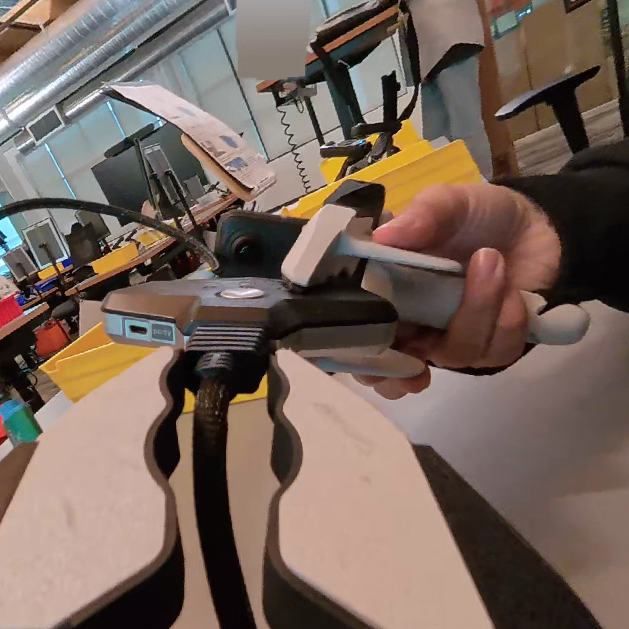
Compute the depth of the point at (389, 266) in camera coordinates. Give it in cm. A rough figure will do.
roughly 24 centimetres

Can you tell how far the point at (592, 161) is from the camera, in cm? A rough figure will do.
roughly 34 centimetres

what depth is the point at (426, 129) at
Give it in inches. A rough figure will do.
roughly 130 inches

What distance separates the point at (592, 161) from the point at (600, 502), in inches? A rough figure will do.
roughly 8 inches

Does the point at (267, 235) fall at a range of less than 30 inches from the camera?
yes

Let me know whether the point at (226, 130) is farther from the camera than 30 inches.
yes

